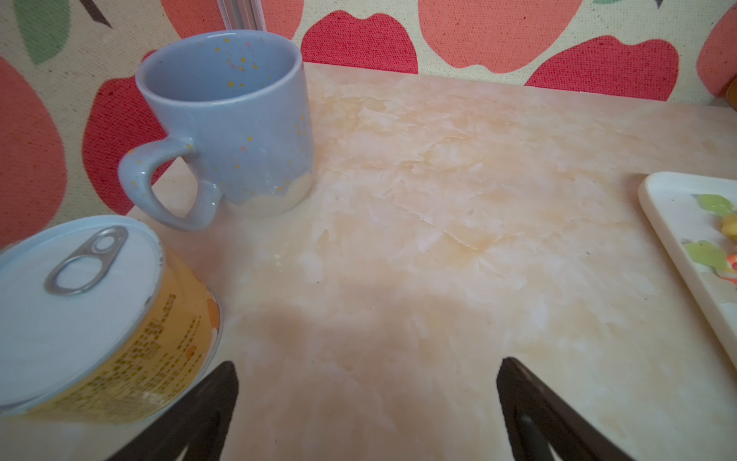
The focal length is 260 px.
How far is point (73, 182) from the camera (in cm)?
21.5
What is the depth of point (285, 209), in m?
0.20
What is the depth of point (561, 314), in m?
0.16
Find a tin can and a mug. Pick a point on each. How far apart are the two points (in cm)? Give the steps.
Tin can: at (111, 314), depth ≈ 10.0 cm
Mug: at (223, 83), depth ≈ 19.0 cm
Difference in the image plane ≈ 13.0 cm
Depth difference = 19.0 - 10.0 = 9.0 cm
Straight-line distance = sqrt(difference in the image plane^2 + depth difference^2) = sqrt(13.0^2 + 9.0^2) = 15.8 cm
